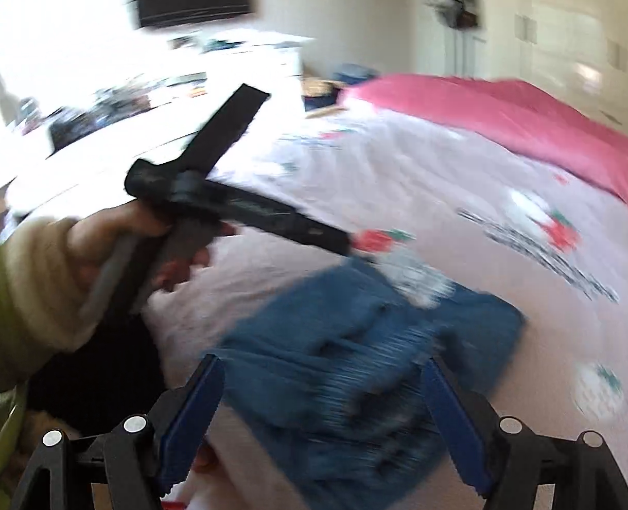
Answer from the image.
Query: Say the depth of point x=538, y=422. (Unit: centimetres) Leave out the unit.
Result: 16.1
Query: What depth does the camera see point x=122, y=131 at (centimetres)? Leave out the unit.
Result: 119.4
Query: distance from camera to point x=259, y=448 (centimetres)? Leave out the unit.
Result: 19.6
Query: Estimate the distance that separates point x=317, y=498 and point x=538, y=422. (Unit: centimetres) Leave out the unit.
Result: 16.7
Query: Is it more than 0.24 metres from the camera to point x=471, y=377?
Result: no
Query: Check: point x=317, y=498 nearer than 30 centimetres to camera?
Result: yes
